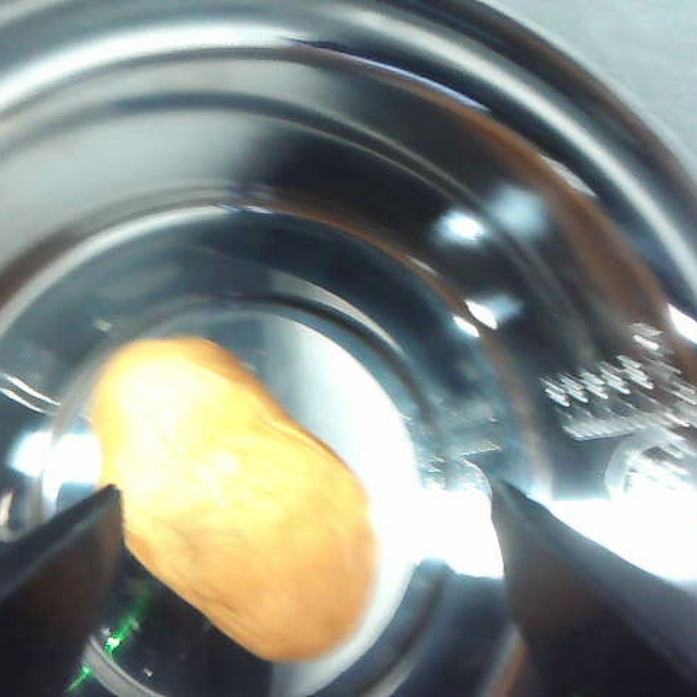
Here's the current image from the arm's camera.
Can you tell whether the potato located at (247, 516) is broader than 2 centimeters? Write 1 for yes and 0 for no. 1
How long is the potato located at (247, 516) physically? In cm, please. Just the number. 8.6
